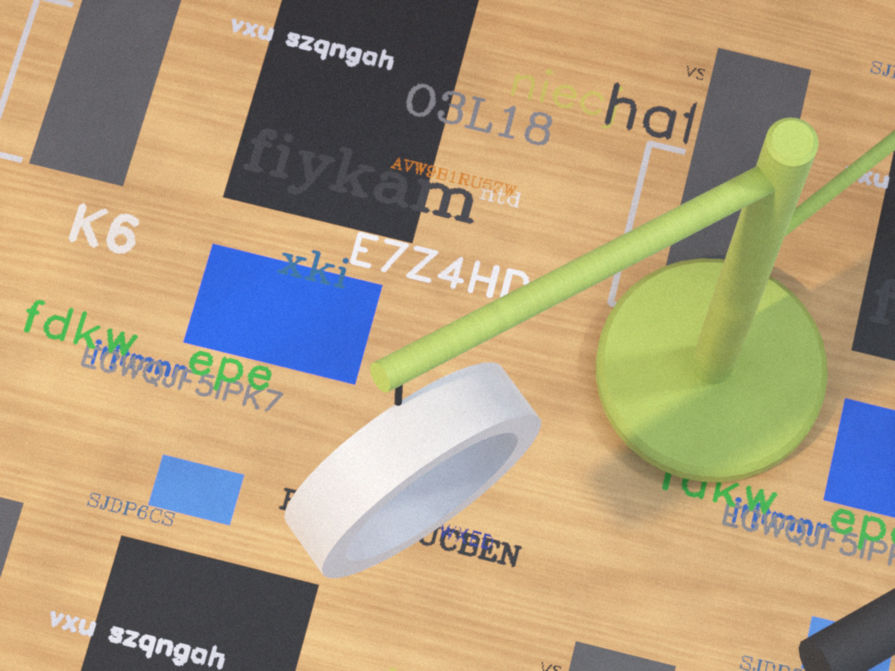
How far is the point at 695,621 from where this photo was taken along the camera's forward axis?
1226 mm

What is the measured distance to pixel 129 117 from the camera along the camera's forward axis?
129.7cm

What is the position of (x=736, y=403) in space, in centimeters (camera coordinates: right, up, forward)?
(12.5, -3.0, 124.5)

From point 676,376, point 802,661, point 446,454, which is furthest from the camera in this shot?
point 676,376

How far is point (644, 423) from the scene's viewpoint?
1.240 m

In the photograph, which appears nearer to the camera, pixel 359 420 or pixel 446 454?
pixel 446 454

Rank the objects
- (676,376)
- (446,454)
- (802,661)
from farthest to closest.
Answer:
(676,376), (802,661), (446,454)

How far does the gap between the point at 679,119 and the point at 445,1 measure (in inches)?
4.76

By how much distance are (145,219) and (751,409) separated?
28.1 cm

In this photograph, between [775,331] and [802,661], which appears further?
[775,331]

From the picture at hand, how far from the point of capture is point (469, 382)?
1016 mm

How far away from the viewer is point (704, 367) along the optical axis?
4.045 feet

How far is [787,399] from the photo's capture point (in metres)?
1.246

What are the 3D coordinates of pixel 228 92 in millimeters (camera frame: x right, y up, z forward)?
(-99, 110, 1303)

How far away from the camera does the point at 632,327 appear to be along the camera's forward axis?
4.118 ft

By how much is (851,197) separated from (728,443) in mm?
136

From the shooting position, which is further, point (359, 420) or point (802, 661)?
point (359, 420)

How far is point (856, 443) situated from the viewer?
1255 millimetres

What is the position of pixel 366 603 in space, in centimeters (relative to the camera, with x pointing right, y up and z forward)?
(-3.4, -11.4, 122.4)

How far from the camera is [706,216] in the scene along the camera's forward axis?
1.025 metres

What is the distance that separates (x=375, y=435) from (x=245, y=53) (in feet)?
1.167

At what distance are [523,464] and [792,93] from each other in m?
0.217

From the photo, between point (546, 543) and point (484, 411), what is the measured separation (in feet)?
0.773
